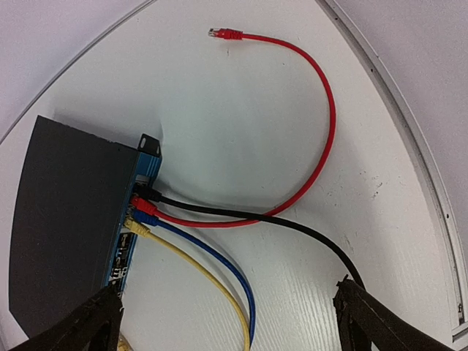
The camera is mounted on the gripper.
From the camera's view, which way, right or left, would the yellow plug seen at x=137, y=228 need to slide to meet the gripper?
right

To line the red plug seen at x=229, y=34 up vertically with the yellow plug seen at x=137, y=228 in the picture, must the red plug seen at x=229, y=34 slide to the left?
yes

